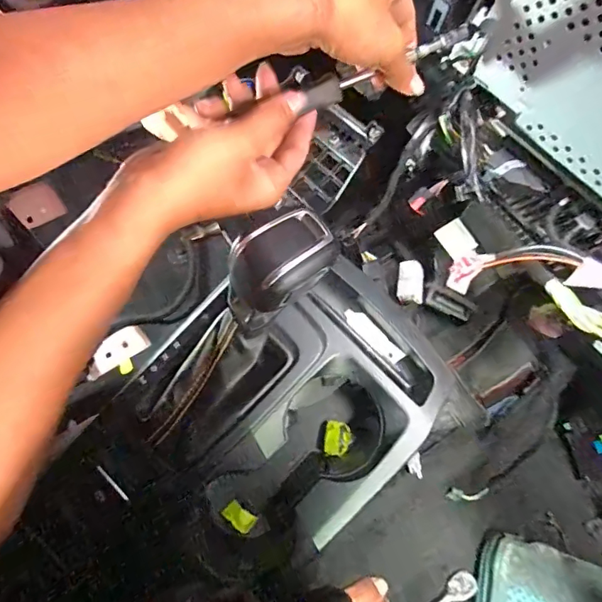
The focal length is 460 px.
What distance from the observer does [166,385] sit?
382 millimetres

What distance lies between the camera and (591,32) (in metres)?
0.282

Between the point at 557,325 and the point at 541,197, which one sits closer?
the point at 541,197

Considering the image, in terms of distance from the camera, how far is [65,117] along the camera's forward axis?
231mm

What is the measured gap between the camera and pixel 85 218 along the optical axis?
0.276 meters

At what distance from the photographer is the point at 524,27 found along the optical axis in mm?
312

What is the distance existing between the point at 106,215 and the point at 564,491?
0.773m

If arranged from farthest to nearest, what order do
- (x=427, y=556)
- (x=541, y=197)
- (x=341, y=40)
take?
(x=427, y=556)
(x=541, y=197)
(x=341, y=40)

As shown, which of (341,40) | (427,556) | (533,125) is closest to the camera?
(341,40)

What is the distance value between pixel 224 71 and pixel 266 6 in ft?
0.144

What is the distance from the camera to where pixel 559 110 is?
0.329 meters

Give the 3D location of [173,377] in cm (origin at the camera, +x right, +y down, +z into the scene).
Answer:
(-10.7, 6.3, 38.2)

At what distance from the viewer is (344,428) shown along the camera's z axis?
18.10 inches

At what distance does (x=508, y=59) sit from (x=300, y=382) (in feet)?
0.971

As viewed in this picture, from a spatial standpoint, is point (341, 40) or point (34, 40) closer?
point (34, 40)

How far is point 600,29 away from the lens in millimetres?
278

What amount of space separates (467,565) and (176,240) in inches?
26.25

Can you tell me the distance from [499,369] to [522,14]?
40.1 centimetres

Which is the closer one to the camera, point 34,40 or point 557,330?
point 34,40

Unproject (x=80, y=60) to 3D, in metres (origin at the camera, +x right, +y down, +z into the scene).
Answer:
(-0.112, -0.122, 0.220)

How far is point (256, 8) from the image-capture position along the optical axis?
0.243 meters

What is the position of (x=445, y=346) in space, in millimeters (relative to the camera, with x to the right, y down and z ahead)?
(175, 54, 575)

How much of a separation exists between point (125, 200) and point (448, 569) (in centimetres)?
65.0
